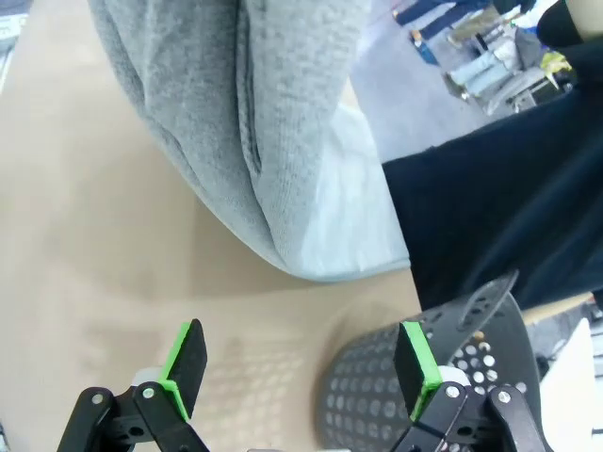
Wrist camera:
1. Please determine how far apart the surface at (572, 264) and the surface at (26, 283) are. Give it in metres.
0.667 m
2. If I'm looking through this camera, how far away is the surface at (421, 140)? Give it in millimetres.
2259 mm
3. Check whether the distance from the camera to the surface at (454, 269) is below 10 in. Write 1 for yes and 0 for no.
0
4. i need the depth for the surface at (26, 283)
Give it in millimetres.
260 mm
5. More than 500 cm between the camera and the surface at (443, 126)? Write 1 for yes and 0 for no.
0
